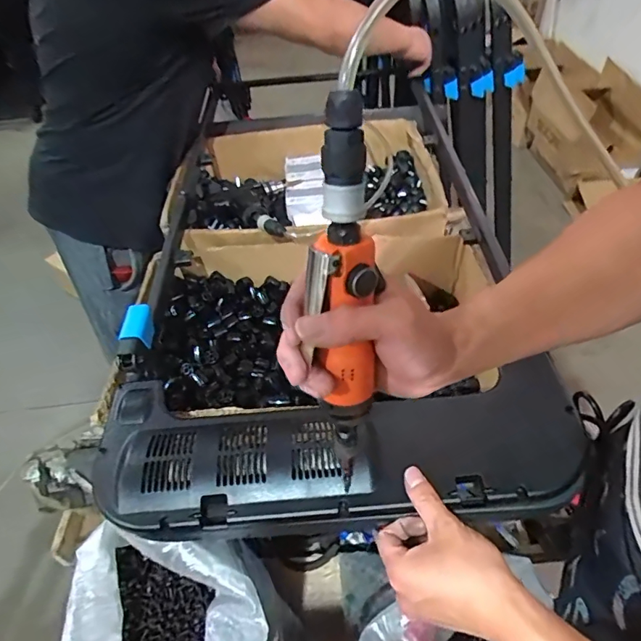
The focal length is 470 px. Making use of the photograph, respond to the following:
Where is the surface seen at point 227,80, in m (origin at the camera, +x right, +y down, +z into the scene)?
(-0.260, -0.669, 1.300)

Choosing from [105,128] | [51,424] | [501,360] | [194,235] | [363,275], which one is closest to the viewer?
[363,275]

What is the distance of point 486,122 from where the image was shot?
1.322 meters

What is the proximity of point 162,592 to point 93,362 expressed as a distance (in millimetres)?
1420

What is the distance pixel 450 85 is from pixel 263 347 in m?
0.920

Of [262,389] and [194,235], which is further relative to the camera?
[194,235]

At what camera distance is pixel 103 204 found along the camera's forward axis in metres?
1.030

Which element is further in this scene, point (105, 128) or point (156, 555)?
point (105, 128)

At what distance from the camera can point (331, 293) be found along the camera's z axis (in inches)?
10.80

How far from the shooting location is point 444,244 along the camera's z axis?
774 mm

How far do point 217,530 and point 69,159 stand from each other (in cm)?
77.6

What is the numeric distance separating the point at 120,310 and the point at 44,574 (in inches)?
32.68

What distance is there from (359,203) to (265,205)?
65.1 centimetres

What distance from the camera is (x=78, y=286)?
1086mm

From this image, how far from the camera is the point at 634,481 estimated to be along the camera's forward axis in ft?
1.155

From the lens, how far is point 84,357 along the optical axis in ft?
5.889

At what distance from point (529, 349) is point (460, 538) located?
0.156 metres

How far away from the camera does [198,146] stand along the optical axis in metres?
1.015

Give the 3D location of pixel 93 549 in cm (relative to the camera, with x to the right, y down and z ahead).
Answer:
(-23.1, 23.3, 47.4)

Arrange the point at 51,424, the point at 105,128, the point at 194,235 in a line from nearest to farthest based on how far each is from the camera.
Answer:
1. the point at 194,235
2. the point at 105,128
3. the point at 51,424

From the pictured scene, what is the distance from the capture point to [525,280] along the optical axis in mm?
333

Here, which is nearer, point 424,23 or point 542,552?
point 542,552

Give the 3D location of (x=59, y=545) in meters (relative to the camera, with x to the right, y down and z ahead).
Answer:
(-0.420, 0.362, 0.749)
